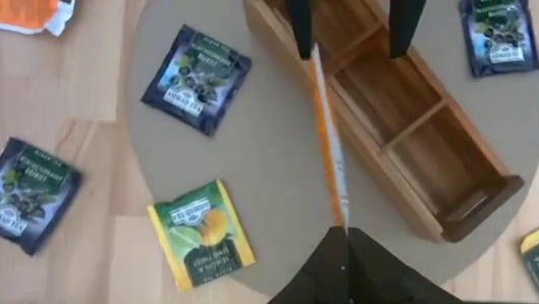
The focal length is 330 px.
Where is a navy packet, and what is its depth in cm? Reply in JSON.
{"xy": [193, 88], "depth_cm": 27.6}
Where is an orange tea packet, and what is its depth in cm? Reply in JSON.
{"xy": [25, 16], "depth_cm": 27.2}
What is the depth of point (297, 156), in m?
0.287
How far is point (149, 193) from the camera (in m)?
0.276
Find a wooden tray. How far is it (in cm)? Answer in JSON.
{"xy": [446, 182], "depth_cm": 28.9}
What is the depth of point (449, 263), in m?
0.294
